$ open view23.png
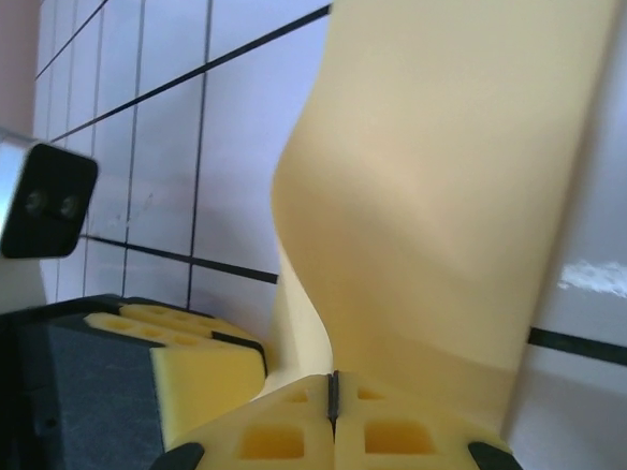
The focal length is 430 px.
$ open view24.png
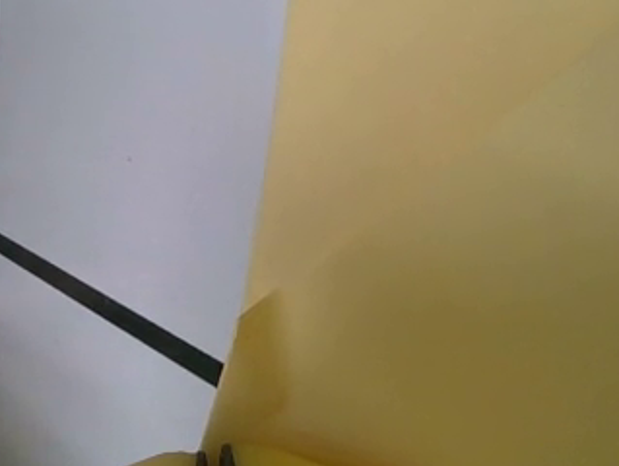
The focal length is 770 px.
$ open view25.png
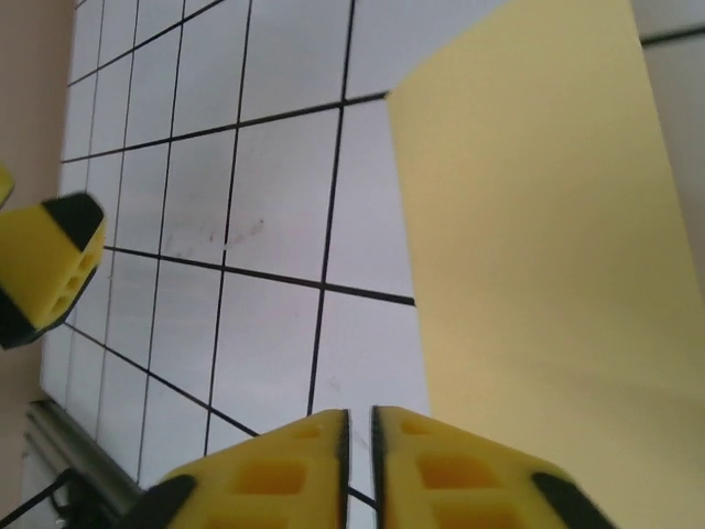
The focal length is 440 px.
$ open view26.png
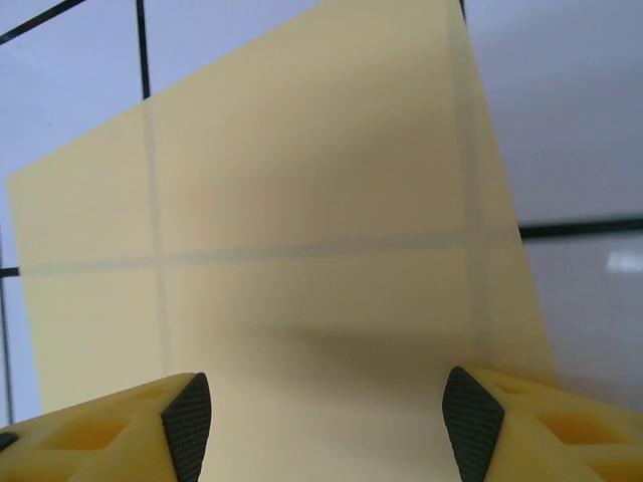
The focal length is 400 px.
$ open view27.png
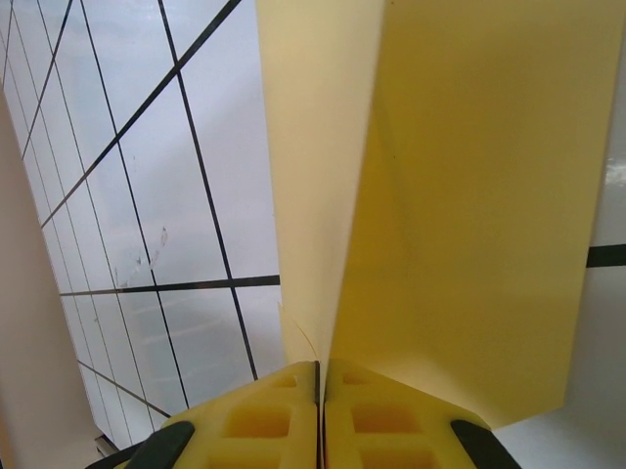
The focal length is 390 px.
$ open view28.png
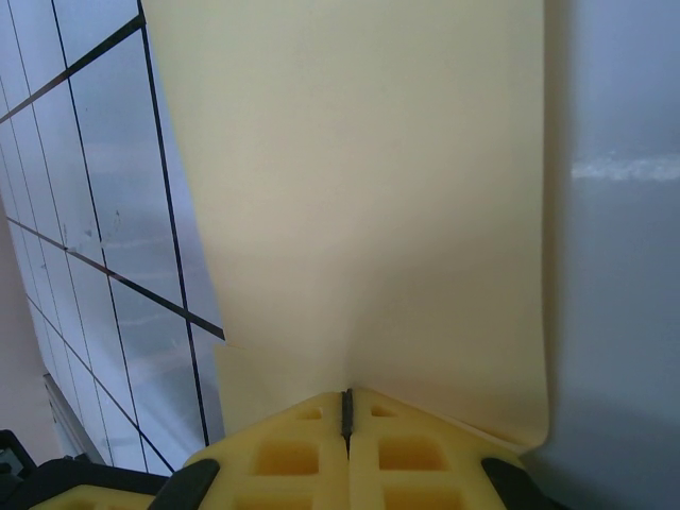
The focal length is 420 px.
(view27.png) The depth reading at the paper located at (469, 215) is 85 millimeters.
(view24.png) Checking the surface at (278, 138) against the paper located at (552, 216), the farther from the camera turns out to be the surface at (278, 138).
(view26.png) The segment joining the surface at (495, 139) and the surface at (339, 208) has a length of 40 millimeters.
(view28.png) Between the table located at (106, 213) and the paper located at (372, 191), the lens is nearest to the paper.
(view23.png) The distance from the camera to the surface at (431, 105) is 115 millimeters.
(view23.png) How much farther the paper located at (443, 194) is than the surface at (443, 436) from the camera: 47 millimeters.
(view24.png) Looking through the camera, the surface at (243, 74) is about 94 millimeters away.
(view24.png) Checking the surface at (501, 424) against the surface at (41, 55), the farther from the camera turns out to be the surface at (41, 55).
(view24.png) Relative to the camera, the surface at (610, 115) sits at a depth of 65 millimeters.
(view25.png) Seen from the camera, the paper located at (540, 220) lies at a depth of 164 millimeters.
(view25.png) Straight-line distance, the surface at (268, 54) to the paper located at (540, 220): 213 millimeters.
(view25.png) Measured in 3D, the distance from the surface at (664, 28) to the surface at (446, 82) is 80 millimeters.
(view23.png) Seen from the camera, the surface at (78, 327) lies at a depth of 135 millimeters.
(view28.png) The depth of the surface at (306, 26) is 81 millimeters.
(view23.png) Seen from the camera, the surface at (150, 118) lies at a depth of 275 millimeters.
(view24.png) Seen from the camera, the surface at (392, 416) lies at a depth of 82 millimeters.
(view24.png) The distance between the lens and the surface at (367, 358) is 83 millimeters.
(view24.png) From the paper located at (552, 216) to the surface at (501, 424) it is 20 millimeters.
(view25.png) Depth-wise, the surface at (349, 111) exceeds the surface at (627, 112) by 86 millimeters.
